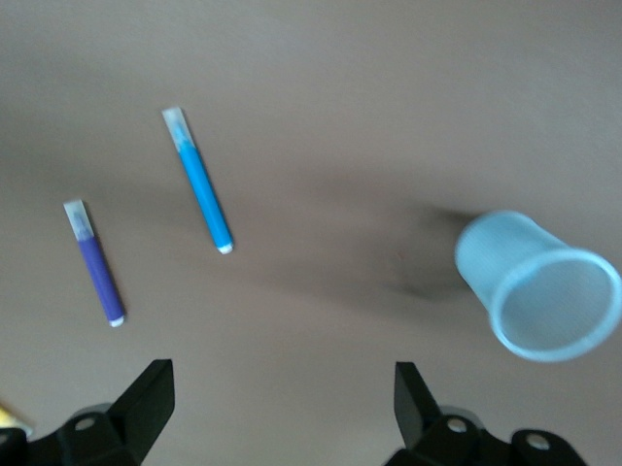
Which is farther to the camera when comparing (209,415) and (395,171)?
(209,415)

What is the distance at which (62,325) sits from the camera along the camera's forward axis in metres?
0.400

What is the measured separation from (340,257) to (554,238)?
0.176 meters

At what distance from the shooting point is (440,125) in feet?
1.033

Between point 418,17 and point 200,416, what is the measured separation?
1.515 feet

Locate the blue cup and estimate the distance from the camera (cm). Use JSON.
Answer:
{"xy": [539, 287], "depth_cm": 33.5}

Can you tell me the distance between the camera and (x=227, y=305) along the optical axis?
1.259 feet

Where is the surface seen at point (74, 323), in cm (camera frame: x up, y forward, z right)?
(-9.5, 39.8, -25.5)

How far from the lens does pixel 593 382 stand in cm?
40.4

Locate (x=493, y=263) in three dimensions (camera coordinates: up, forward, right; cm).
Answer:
(-2.2, 28.8, 13.8)

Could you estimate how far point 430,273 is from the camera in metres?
0.363

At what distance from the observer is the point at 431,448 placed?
95mm

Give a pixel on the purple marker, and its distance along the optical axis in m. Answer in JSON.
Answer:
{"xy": [95, 263], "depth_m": 0.360}

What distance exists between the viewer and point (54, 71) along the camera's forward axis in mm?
310

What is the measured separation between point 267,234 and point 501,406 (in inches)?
12.82

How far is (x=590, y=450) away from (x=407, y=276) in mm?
324

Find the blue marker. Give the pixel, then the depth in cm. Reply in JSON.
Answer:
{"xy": [198, 183], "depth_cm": 33.1}

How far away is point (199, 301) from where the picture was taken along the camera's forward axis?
1.258 ft

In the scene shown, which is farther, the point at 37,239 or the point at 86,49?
the point at 37,239
